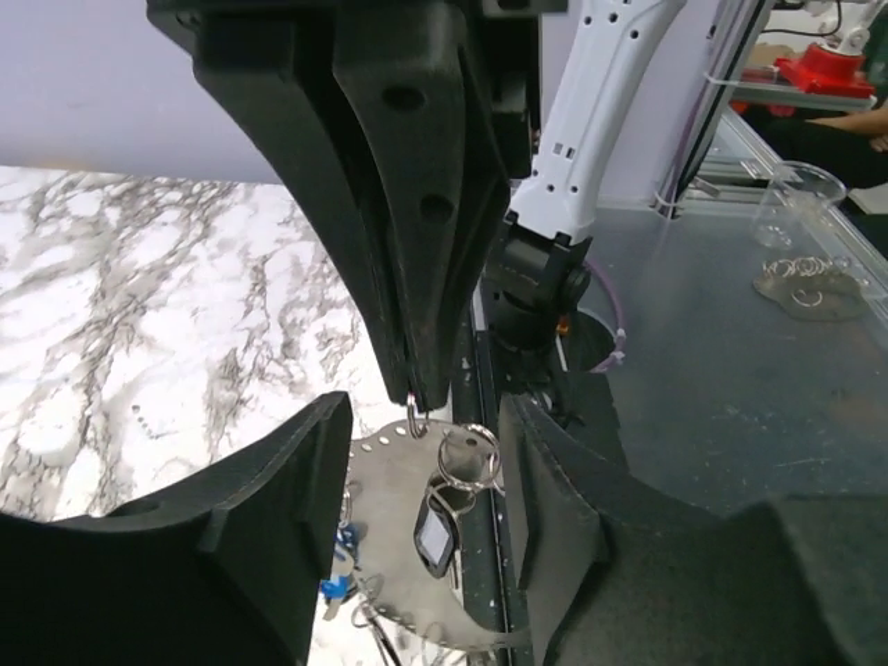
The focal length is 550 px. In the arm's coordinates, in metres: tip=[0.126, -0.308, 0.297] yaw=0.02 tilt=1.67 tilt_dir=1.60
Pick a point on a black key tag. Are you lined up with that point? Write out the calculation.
Black key tag: pixel (439, 534)
Where the gripper would land if lowered vertically: (424, 408)
Gap right in the picture ~ 0.009 m
Gap up in the picture ~ 0.006 m, after correcting for the viewing angle (in raw pixels, the point is below the landing spot)
Picture right, in the arm's axes = (cos(yaw), sin(yaw)) = (cos(0.02), sin(0.02)) = (1.000, 0.020)
Picture up, in the arm's axes = (-sin(yaw), cos(yaw)) = (-0.020, 1.000)
Move = gap right * picture right + gap up * picture up = 0.009 * (1.000, 0.020) + 0.006 * (-0.020, 1.000) = (0.009, 0.006) m
Goal = tip + move = (0.126, -0.308) + (0.009, 0.006) = (0.135, -0.302) m
Length of the move = sqrt(0.009**2 + 0.006**2) = 0.011 m
Lined up (within 0.02 m)? 0.011 < 0.02, so yes
